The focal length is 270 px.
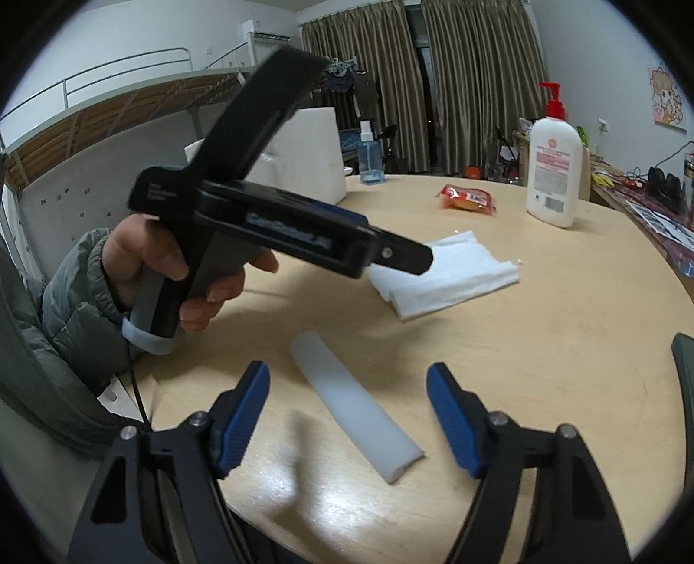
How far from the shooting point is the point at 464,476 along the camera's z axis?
0.093m

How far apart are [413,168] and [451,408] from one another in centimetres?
381.7

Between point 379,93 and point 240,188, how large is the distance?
12.594ft

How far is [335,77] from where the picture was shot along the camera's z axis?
82.94 inches

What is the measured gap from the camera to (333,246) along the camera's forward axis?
101 millimetres

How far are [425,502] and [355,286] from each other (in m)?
0.170

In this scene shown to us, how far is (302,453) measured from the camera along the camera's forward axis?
0.117 metres

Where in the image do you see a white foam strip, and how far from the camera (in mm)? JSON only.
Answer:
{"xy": [351, 404], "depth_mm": 129}

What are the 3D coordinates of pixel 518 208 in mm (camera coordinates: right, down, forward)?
(253, -128, 319)

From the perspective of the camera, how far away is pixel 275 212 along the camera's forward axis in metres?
0.097

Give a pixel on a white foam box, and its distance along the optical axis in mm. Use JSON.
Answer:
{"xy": [304, 152], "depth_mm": 302}

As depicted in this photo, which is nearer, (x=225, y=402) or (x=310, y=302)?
(x=225, y=402)

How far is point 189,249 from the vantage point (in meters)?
0.121

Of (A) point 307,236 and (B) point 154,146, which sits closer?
(A) point 307,236

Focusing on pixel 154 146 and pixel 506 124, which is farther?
pixel 506 124

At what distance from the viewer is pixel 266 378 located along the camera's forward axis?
10.8 centimetres

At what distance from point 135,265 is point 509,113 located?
3704 mm

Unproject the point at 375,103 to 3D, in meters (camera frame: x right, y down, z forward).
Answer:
(0.383, -2.556, 2.862)

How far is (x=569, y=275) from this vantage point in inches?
7.39
